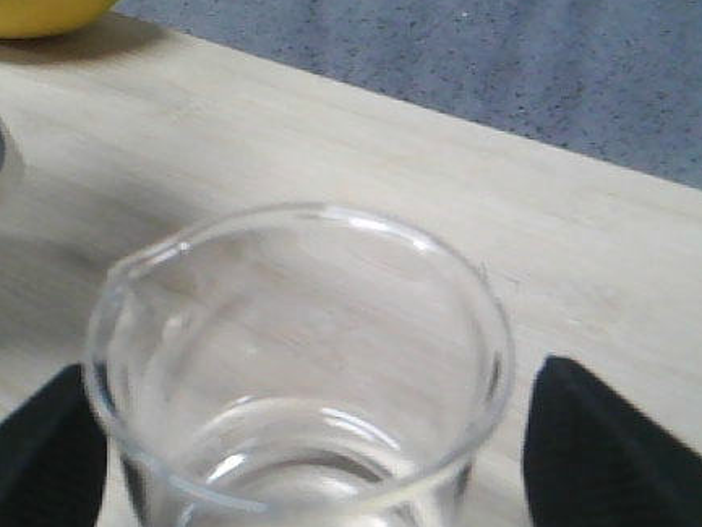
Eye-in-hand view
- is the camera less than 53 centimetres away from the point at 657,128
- yes
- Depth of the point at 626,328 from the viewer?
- Its depth is about 18.4 centimetres.
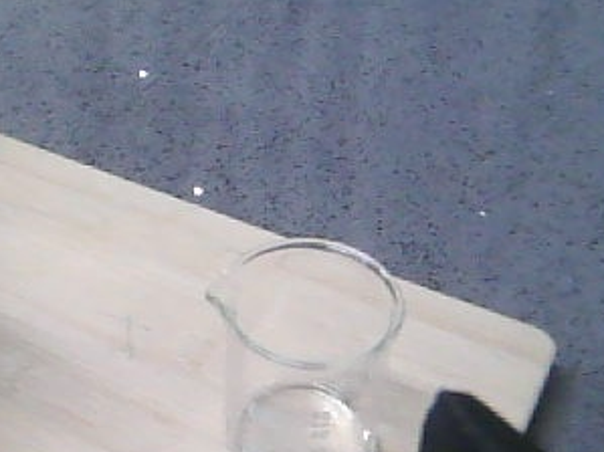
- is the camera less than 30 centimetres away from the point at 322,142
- no
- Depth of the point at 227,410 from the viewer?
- Its depth is about 29.2 centimetres.
